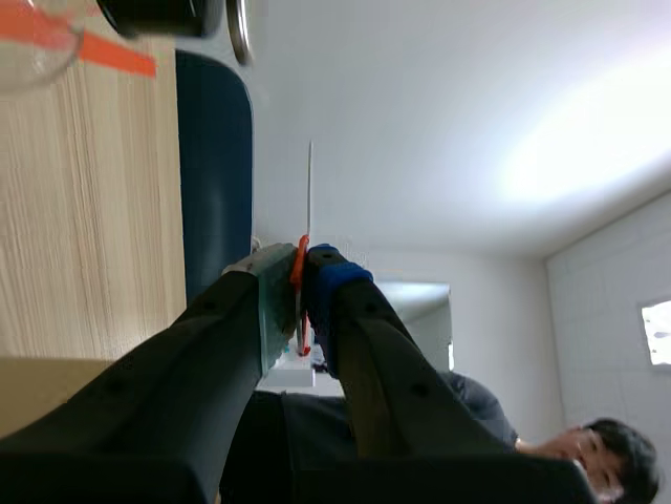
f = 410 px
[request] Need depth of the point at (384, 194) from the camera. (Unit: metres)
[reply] It's roughly 2.074 m from the lens.
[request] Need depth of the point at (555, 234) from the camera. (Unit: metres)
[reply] It's roughly 2.403 m from the lens.
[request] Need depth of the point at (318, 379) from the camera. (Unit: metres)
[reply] It's roughly 2.468 m from the lens.
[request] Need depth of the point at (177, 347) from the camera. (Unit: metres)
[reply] It's roughly 0.071 m from the lens.
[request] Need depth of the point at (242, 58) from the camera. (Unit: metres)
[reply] It's roughly 0.113 m from the lens.
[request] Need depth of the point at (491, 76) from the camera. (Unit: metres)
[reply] It's roughly 1.283 m from the lens.
